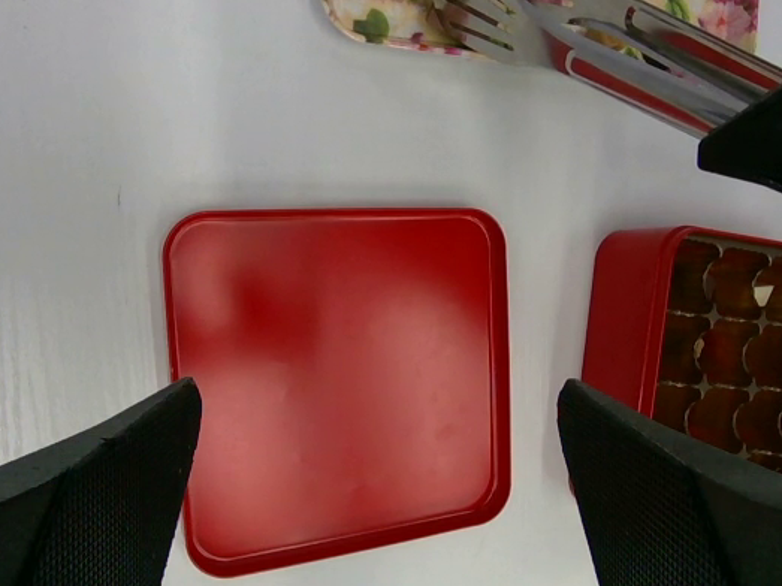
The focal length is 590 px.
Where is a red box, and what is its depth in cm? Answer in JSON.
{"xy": [664, 331], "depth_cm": 33.3}
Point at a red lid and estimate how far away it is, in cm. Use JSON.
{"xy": [338, 337], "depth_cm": 31.7}
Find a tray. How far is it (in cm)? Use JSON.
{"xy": [376, 9], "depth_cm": 30.6}
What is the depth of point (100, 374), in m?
0.278
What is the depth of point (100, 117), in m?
0.268
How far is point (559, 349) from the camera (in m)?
0.370
